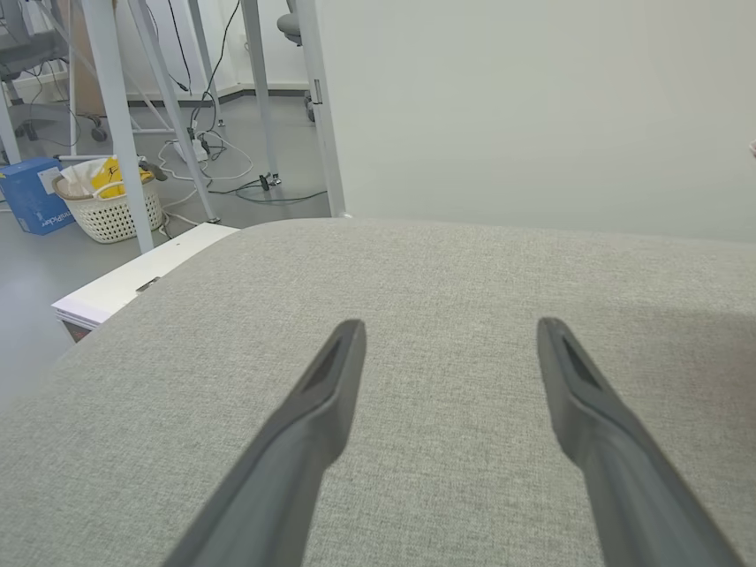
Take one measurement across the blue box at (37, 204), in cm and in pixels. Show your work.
Actual size ~ 21.3 cm
Endpoints: (23, 161), (47, 233)
Apparent size = sqrt((47 - 23)**2 + (233 - 161)**2) = 76 px
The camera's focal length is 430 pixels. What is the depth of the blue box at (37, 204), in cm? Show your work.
Depth = focal length * actual size / apparent size = 430 * 21.3 / 76 = 120.5 cm
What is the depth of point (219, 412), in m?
0.24
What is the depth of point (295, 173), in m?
1.69
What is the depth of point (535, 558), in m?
0.17
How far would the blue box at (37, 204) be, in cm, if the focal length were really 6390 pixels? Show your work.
Depth = focal length * actual size / apparent size = 6390 * 21.3 / 76 = 1790.9 cm
